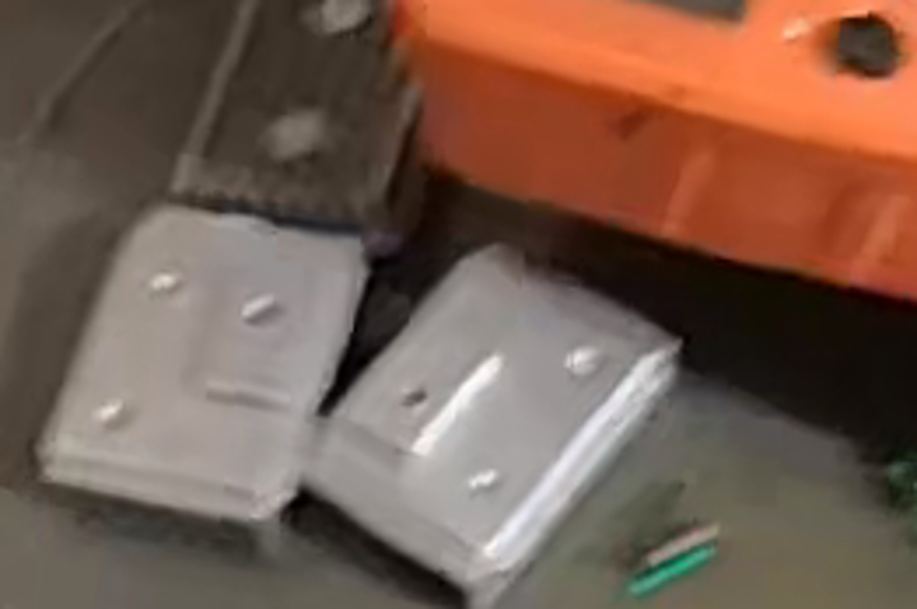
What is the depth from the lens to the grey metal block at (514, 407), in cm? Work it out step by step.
Opposite edges: (588, 289), (384, 547)
Actual size across the line of sight: about 4.5 cm
Size in the image = sqrt((588 - 384)^2 + (547 - 289)^2) = 329 px
Focal length: about 2150 px
Distance from the camera = focal length * actual size / size in the image = 2150 * 4.5 / 329 = 29.4 cm
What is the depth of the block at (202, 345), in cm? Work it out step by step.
Opposite edges: (253, 214), (155, 508)
Actual size across the line of sight: about 4.3 cm
Size in the image = sqrt((253 - 155)^2 + (508 - 214)^2) = 310 px
Distance from the camera = focal length * actual size / size in the image = 2150 * 4.3 / 310 = 29.8 cm
